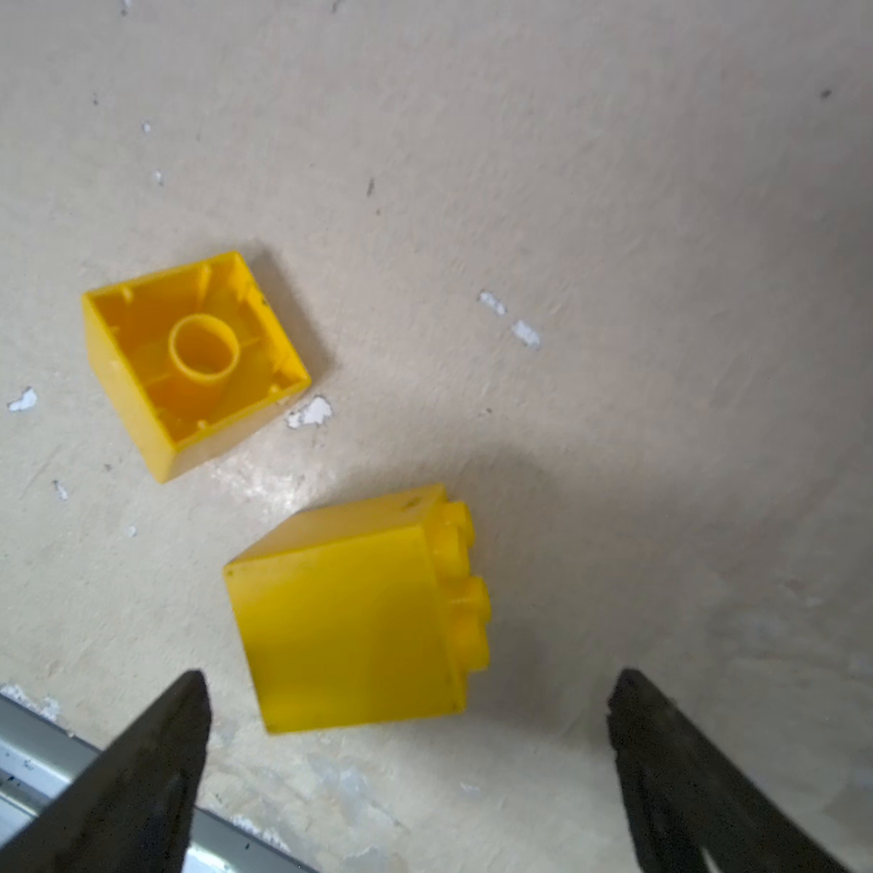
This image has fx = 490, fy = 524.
Q1. A crop window is centered on the studded brick @ (354, 612). To re-center it on the hollow brick @ (198, 361), which way should it slide, right or left?
A1. left

Q2. From the camera's view, is it untrue that the studded brick @ (354, 612) is not to the left of the hollow brick @ (198, 361)?
A2. no

